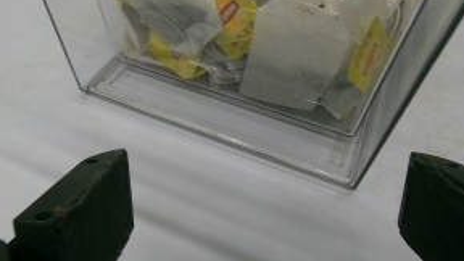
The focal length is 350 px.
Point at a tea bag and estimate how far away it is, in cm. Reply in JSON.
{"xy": [300, 44], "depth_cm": 14.6}
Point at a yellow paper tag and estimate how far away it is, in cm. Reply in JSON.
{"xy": [237, 8], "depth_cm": 15.1}
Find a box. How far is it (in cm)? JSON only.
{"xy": [323, 145], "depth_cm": 17.9}
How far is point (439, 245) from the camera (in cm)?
8.1
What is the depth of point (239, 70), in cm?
17.3
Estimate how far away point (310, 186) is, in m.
0.167
